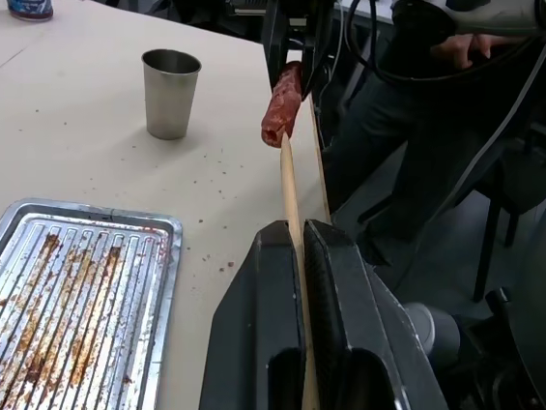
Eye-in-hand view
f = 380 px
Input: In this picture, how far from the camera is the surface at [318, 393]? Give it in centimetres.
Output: approximately 6.8 cm
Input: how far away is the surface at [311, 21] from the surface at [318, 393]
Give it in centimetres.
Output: approximately 23.8 cm
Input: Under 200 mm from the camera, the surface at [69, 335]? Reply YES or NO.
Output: NO
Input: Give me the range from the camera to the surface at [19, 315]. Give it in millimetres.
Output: approximately 249 mm
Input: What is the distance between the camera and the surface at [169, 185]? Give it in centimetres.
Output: approximately 39.4 cm
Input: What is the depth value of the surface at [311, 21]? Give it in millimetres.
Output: approximately 250 mm
